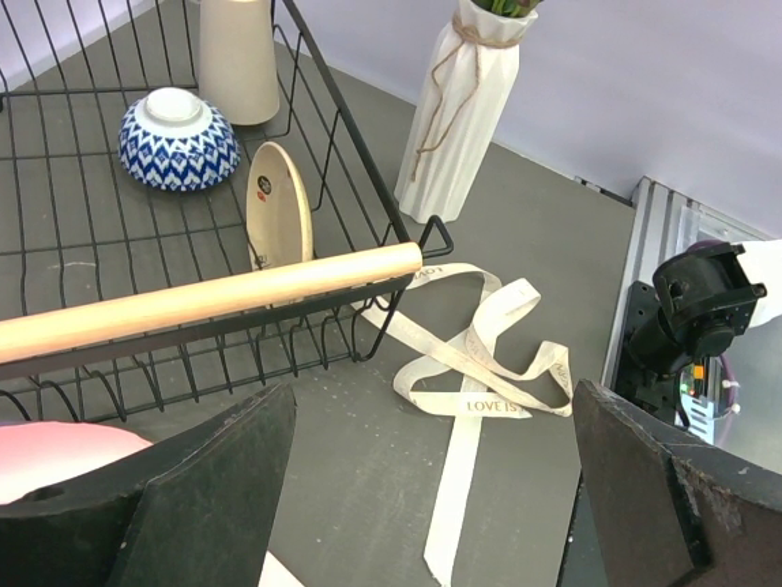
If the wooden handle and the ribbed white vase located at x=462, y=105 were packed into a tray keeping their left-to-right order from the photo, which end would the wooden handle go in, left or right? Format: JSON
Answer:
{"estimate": "left"}
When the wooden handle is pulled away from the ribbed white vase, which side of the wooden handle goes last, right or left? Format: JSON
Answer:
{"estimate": "right"}
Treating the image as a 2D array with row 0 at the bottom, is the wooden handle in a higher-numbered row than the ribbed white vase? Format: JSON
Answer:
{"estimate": "no"}
